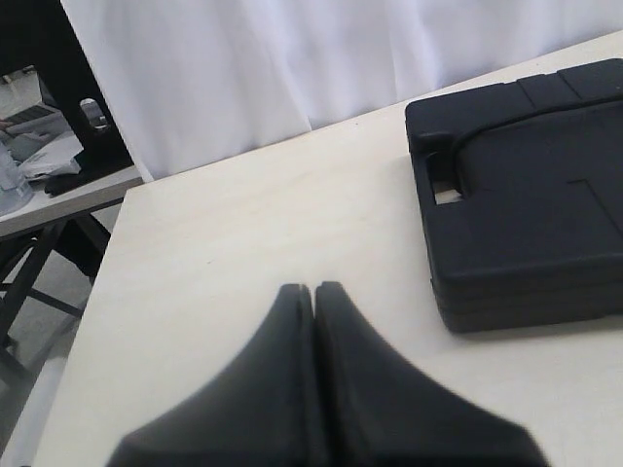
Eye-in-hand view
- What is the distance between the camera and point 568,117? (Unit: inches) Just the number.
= 15.6
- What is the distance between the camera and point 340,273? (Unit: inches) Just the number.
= 16.1
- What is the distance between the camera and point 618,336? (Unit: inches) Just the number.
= 11.5
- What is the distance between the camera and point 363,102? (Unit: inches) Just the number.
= 26.5
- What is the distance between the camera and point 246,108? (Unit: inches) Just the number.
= 25.3
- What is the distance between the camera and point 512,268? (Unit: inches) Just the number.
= 11.2
